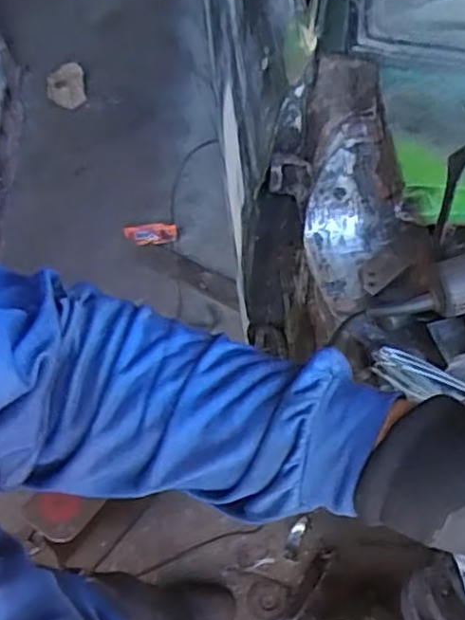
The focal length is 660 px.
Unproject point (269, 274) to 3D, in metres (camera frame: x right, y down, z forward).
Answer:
(0.059, -0.048, 1.022)

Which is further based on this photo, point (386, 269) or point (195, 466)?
point (386, 269)

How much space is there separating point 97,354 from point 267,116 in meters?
0.575

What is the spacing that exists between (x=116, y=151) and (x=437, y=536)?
1.944 metres

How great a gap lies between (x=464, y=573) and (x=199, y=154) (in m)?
1.917

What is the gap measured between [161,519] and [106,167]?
1.092 meters

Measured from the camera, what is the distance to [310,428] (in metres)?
0.324

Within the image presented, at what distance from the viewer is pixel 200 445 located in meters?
0.352

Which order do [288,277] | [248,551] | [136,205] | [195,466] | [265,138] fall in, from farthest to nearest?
[136,205] > [248,551] > [288,277] > [265,138] > [195,466]

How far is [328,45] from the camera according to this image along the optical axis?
0.809 metres

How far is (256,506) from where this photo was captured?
0.356m

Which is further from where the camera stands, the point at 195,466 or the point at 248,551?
the point at 248,551

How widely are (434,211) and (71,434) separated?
0.477 m

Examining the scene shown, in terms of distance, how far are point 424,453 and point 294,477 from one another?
7.3 cm

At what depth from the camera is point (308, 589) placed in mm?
1430

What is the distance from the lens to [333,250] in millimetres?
829

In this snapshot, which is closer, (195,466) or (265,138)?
(195,466)

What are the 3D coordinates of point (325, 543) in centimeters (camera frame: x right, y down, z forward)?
(22.3, 56.3, 150.3)

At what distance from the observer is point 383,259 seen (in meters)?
0.792

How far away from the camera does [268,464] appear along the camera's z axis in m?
0.338

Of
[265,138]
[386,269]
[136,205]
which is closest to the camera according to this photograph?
[386,269]

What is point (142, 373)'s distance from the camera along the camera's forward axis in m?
0.362

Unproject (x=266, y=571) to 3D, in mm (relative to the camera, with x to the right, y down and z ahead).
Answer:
(79, 615, 1469)
